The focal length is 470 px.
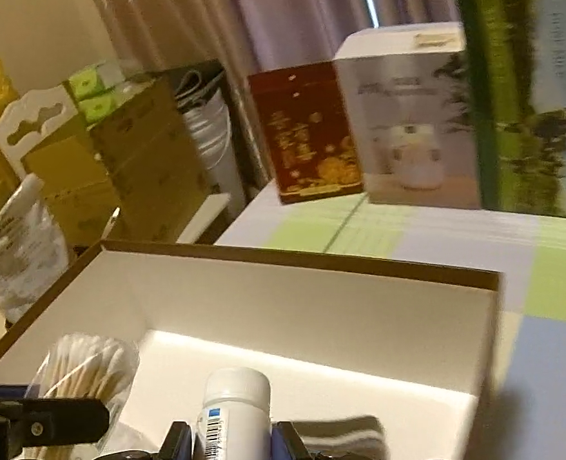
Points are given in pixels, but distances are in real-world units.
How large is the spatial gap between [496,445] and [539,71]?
12.64 inches

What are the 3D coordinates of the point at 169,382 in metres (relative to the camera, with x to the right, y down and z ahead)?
(-0.102, 0.136, 0.410)

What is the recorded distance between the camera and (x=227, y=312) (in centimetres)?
39.5

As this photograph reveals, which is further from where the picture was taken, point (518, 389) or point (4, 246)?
point (4, 246)

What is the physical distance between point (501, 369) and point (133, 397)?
318mm

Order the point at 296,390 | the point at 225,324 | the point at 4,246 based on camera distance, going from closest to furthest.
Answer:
the point at 296,390
the point at 225,324
the point at 4,246

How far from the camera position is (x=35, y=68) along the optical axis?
155.2 centimetres

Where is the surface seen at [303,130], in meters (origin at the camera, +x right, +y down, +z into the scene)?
(0.025, -0.115, 0.553)

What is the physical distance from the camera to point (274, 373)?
0.388 meters

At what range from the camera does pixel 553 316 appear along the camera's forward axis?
1.182 ft

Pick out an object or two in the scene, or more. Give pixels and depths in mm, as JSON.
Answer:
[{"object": "white pill bottle", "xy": [233, 439], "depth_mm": 124}, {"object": "box", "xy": [297, 302], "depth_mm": 348}, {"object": "swab bag", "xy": [87, 368], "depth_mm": 178}]

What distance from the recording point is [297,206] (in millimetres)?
605

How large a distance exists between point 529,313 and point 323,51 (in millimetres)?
1291

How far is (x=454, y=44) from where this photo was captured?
424 millimetres

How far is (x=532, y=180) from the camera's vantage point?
453 mm

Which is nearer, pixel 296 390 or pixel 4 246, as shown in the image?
pixel 296 390

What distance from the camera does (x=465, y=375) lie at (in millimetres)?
311

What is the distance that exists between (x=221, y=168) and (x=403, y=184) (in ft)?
3.748
